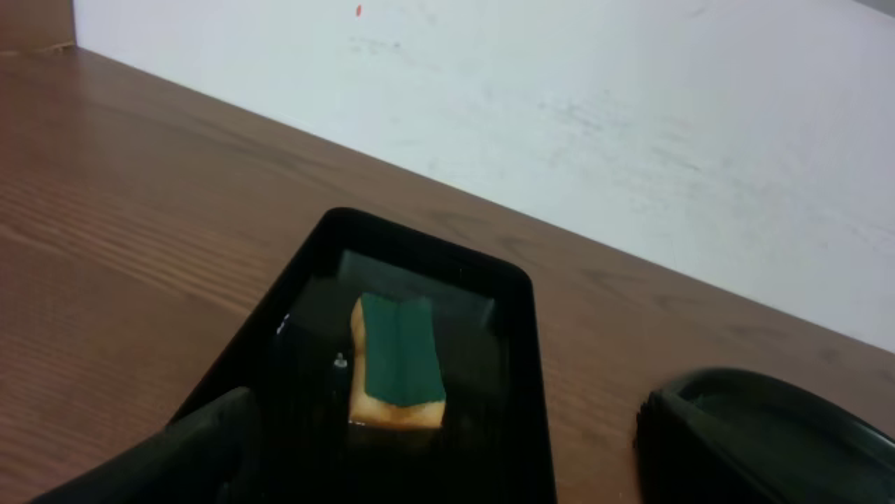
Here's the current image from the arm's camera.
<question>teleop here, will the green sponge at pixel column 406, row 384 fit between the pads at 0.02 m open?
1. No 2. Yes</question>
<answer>1</answer>
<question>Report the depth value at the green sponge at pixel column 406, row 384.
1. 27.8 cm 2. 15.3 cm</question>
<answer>1</answer>
